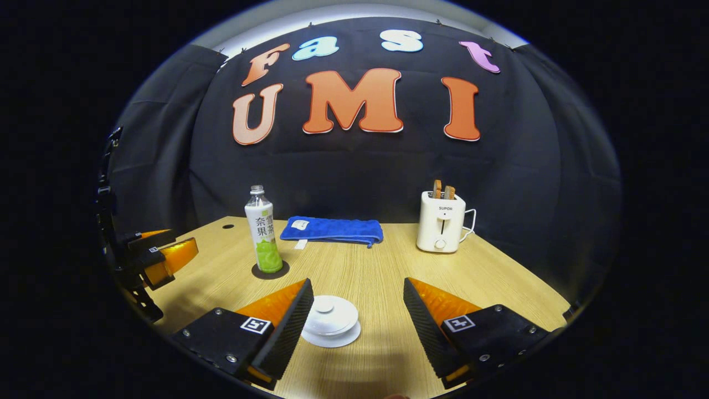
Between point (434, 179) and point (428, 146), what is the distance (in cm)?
14.8

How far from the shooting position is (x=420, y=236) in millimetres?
490

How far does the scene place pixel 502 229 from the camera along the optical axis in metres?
0.57

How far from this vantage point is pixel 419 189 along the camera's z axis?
661 millimetres

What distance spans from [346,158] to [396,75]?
44.7cm

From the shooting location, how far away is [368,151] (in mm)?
630

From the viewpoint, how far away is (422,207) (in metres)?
0.48

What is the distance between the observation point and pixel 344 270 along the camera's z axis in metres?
0.39

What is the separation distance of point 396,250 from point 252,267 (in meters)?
0.40

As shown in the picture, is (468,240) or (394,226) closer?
(468,240)

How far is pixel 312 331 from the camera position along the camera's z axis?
14.9 cm

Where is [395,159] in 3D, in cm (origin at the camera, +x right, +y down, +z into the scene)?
(15.0, -18.9, 63.1)

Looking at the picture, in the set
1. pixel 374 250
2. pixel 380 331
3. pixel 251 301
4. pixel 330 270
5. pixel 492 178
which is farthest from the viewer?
pixel 492 178

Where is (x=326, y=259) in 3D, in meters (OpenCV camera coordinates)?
(-0.075, 0.163, 0.442)

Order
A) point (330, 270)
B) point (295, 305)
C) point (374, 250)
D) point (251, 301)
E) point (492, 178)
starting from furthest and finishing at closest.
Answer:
point (492, 178) → point (374, 250) → point (330, 270) → point (251, 301) → point (295, 305)

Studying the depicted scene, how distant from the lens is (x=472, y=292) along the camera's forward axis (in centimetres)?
25.3

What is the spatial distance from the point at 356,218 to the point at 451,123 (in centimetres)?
58.0

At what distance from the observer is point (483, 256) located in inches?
15.49

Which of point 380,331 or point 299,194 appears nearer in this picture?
point 380,331

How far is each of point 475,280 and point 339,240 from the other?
42.1cm

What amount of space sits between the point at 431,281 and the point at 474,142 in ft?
2.01

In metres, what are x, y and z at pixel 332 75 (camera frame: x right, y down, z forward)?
(-0.094, -0.585, 0.533)
